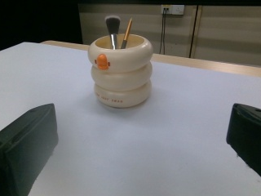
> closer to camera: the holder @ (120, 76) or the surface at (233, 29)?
the holder @ (120, 76)
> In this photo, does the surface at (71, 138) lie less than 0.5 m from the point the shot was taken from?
yes
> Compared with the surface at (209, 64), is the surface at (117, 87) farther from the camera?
no
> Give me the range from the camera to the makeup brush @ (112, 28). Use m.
The camera is 0.293 m from the makeup brush @ (112, 28).
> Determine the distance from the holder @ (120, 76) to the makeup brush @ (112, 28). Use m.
Just about 0.092 m.
